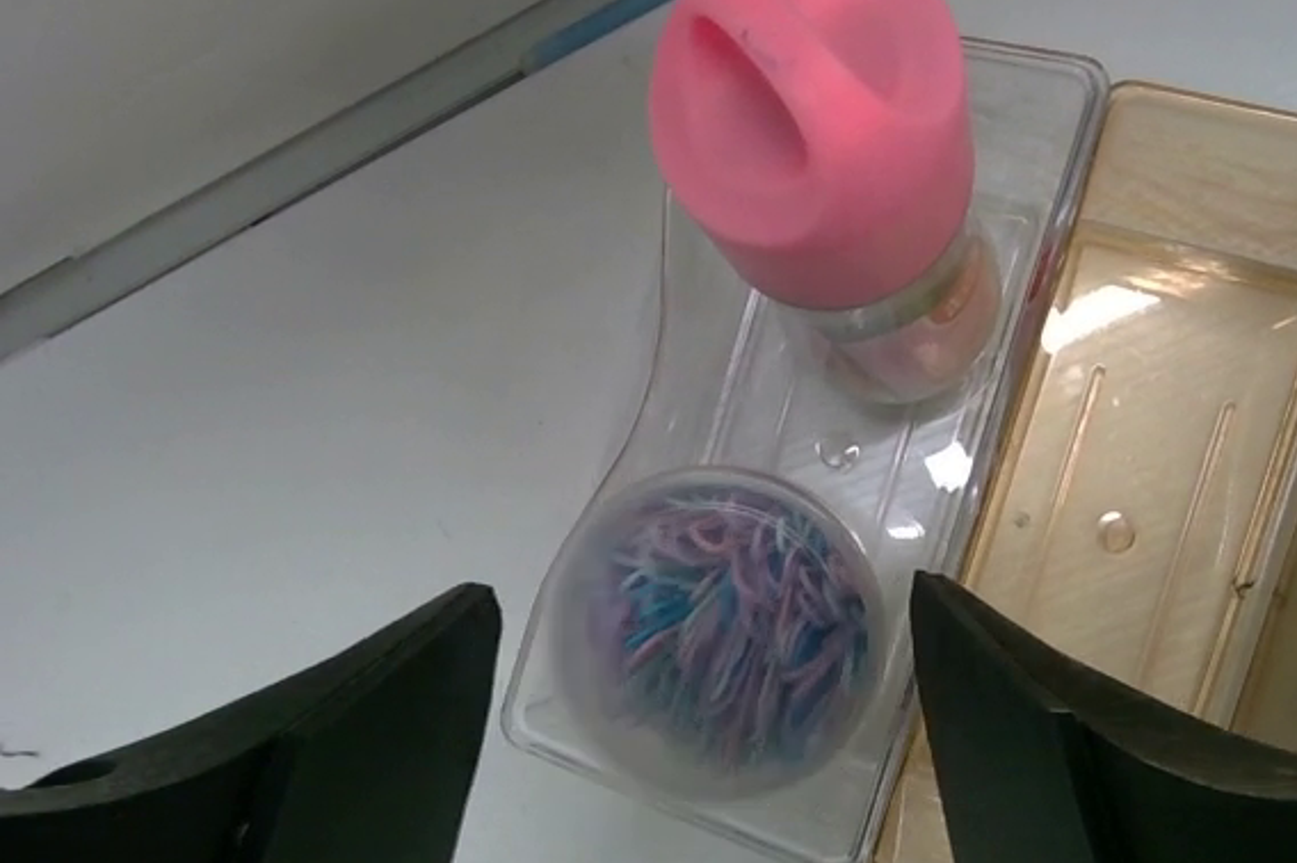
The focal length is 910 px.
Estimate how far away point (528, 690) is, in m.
0.26
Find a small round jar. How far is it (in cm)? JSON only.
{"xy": [727, 624], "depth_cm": 18.8}
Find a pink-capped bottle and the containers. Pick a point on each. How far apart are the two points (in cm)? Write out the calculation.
Pink-capped bottle: pixel (823, 133), depth: about 10.4 cm
Containers: pixel (1165, 478), depth: about 22.4 cm
Offset across the image: about 10.5 cm
Depth offset = 22.4 - 10.4 = 12.0 cm
Straight-line distance = sqrt(offset across the image^2 + depth offset^2) = sqrt(10.5^2 + 12.0^2) = 15.9 cm
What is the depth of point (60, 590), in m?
0.29
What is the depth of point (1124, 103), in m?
0.17
